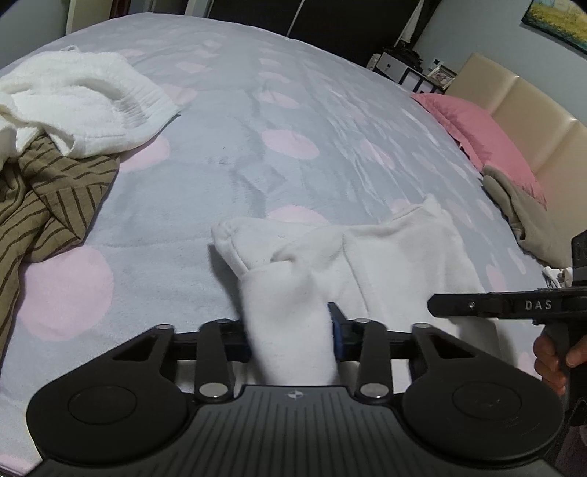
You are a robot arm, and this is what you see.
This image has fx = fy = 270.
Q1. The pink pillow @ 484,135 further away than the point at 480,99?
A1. nope

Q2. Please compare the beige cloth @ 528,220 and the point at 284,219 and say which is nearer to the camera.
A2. point at 284,219

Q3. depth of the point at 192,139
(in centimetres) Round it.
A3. 25

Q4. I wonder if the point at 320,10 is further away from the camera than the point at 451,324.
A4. yep

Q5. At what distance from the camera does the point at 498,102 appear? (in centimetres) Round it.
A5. 107

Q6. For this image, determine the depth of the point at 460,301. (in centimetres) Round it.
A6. 18

